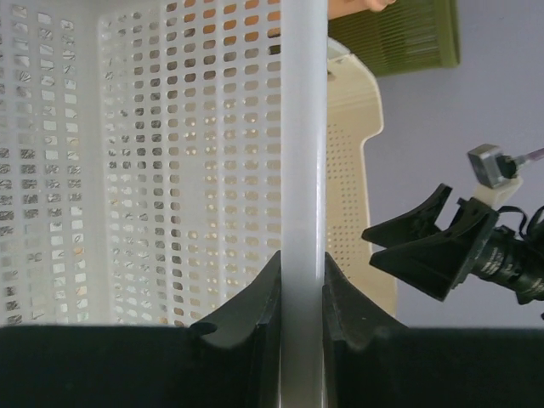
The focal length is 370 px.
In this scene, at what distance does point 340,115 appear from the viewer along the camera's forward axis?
1.694ft

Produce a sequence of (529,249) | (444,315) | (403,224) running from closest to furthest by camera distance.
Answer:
(529,249)
(403,224)
(444,315)

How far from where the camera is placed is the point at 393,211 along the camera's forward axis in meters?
0.836

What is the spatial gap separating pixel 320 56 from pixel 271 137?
104 mm

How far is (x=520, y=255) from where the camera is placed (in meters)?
0.358

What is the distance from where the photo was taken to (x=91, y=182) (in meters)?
0.290

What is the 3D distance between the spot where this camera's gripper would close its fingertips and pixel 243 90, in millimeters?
111

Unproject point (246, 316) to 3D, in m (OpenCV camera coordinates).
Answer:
(-0.005, 0.024, 0.079)

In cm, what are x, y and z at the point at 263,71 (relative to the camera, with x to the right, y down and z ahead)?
(-0.4, -7.4, 20.5)

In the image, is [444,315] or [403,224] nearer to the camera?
[403,224]

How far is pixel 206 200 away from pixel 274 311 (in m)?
0.165

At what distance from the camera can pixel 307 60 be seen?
10.8 cm

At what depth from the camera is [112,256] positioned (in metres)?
0.296

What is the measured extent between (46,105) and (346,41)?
0.469 metres

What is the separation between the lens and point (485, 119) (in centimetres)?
70.6

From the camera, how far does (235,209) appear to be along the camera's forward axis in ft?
0.750

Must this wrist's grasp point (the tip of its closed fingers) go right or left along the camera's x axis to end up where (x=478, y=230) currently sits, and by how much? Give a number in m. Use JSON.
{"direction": "right", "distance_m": 0.184}

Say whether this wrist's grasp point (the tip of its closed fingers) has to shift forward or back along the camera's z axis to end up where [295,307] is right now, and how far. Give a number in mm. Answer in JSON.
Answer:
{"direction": "back", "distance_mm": 44}

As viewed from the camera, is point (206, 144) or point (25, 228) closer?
point (206, 144)

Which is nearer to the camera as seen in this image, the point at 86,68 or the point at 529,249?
the point at 86,68

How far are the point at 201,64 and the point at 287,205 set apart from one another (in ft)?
0.496

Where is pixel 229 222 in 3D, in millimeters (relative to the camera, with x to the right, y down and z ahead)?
(-26, 11, 232)

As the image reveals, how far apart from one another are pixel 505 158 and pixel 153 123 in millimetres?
335

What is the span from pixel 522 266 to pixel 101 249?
15.86 inches

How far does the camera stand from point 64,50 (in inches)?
10.56

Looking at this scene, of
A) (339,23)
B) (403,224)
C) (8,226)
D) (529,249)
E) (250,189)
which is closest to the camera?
(250,189)

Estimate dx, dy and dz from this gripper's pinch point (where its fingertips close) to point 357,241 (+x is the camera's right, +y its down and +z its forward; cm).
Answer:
(11.6, 3.6, 39.1)
